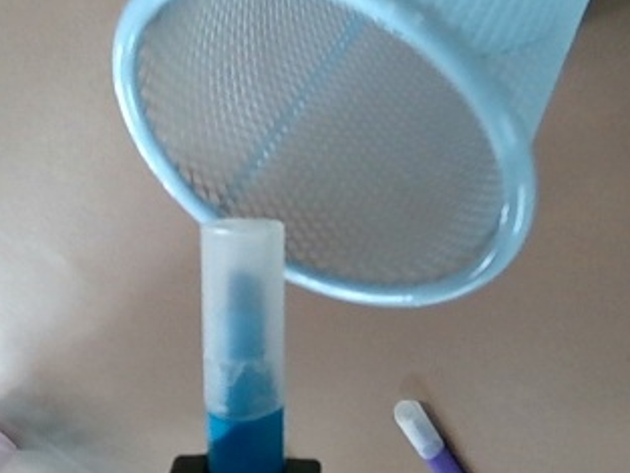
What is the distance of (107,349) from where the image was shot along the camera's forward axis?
57.3cm

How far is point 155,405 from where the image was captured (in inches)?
24.32

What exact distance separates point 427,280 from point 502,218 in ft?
0.113

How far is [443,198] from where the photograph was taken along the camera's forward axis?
0.618 ft

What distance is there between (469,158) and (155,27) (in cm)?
8.3

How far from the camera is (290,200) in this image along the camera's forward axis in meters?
0.199

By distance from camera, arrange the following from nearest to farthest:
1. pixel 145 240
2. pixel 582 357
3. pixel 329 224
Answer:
1. pixel 329 224
2. pixel 582 357
3. pixel 145 240

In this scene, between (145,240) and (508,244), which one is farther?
(145,240)

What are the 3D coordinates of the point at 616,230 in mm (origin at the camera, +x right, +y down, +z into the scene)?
(103, -2, 266)

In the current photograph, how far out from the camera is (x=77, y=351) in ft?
1.995

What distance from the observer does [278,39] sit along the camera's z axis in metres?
0.207

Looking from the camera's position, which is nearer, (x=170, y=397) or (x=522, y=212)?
(x=522, y=212)

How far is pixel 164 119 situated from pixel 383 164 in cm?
6.1

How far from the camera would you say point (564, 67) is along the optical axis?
0.228 metres

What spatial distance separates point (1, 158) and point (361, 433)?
0.876 feet

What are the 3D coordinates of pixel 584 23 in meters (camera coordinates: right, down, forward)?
(0.075, -0.059, 0.215)

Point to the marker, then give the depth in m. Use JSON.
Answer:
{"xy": [244, 431], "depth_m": 0.143}

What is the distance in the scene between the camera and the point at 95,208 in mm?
417
